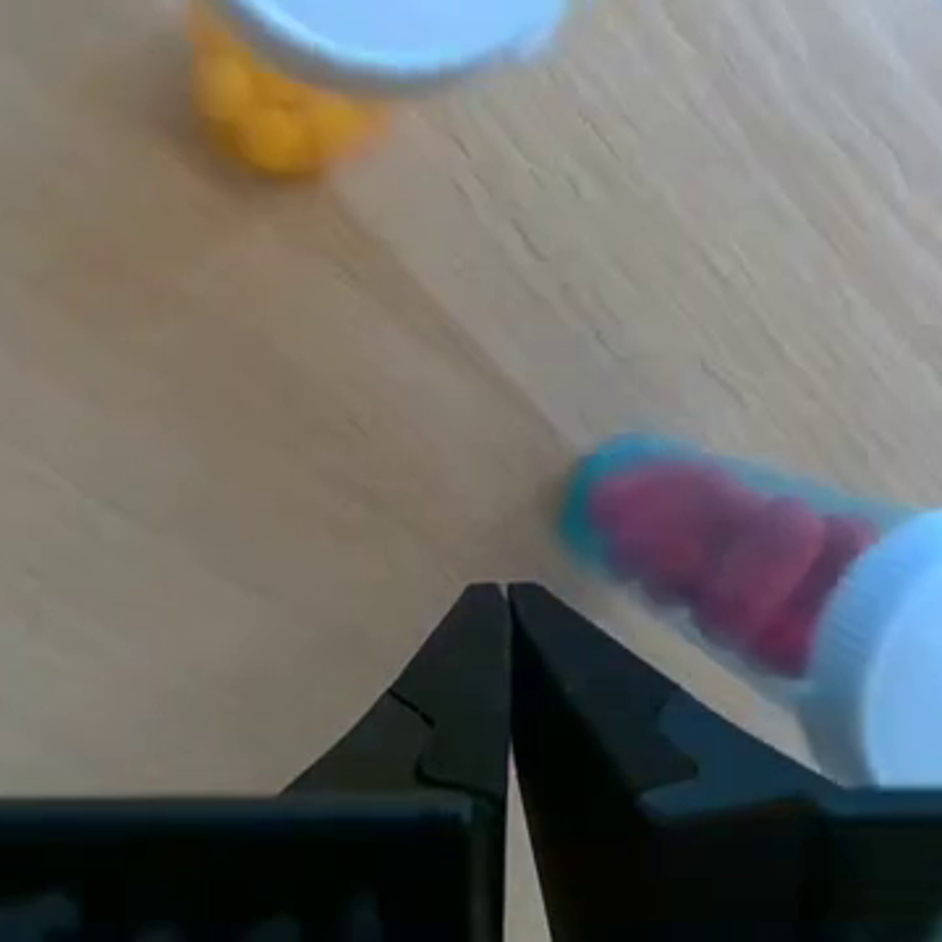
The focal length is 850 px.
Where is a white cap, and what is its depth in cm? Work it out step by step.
Position in the image: (393, 48)
Endpoints: (255, 47), (537, 47)
Span in pixels = 537 - 255 = 282 px
Actual span ~ 1.7 cm
Distance from the camera = focal length * actual span / span in pixels = 850 * 1.7 / 282 = 5.1 cm
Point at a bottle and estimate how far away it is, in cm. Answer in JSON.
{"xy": [909, 618], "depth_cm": 7.8}
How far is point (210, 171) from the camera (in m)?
0.10
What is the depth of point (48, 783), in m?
0.11
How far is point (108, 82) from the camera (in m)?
0.10
